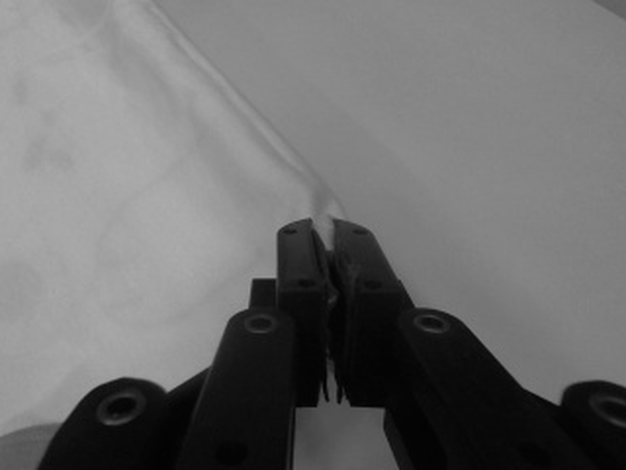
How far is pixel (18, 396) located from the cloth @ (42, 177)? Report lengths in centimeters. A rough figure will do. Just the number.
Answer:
9
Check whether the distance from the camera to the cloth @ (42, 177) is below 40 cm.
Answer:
Yes
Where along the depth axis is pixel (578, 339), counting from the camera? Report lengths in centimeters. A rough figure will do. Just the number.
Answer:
16
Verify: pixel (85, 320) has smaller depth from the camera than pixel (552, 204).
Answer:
Yes
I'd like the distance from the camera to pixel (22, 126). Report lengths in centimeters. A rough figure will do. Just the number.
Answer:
18
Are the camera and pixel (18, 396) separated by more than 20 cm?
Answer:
No
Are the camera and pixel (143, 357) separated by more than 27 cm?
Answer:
No
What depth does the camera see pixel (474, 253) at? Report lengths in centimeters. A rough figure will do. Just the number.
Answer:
17
